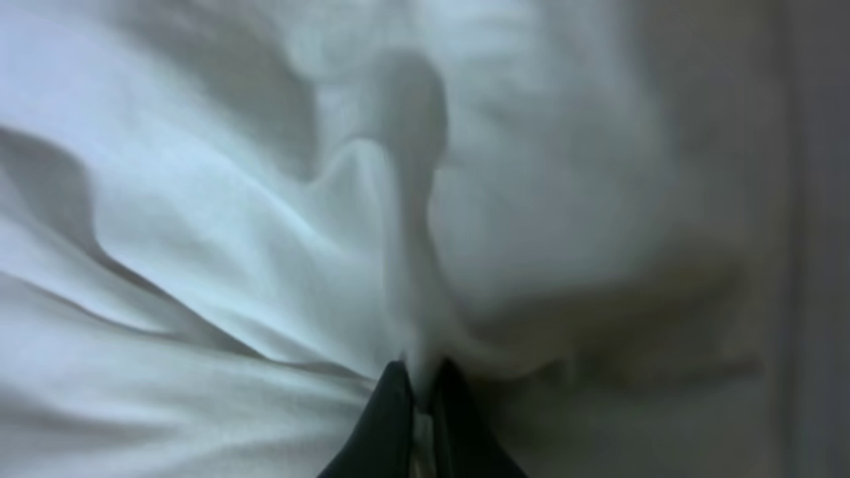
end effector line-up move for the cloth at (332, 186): Left: 2.3 centimetres and up: 3.7 centimetres.
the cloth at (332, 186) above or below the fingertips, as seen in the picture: Above.
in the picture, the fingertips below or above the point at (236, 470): Above.
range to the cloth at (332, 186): 11.1 centimetres.
